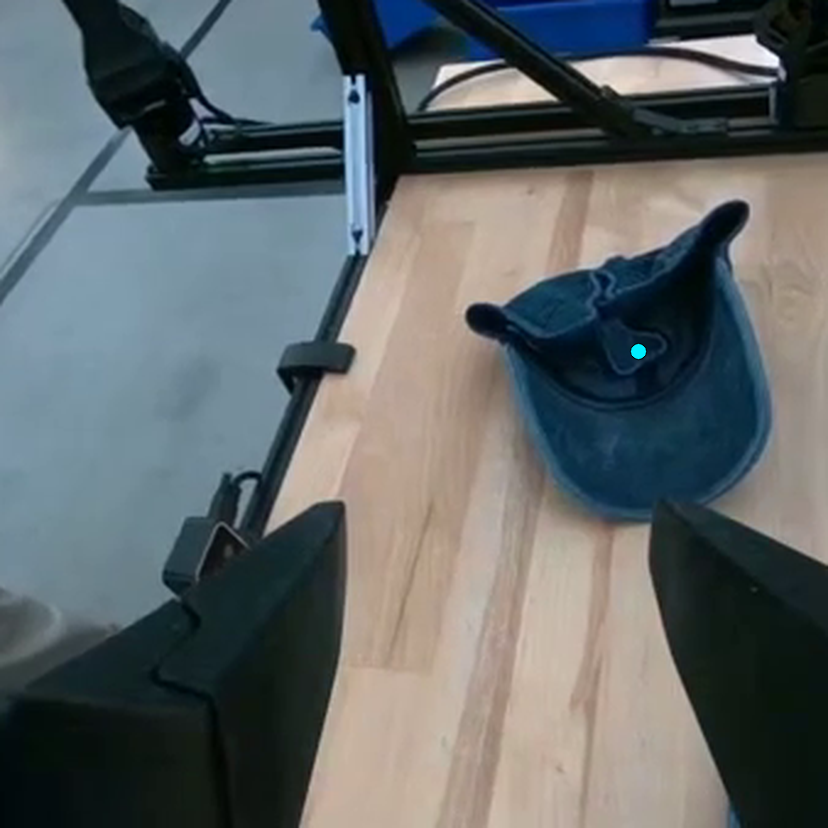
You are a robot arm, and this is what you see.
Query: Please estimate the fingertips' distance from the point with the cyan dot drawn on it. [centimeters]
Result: 45 cm.
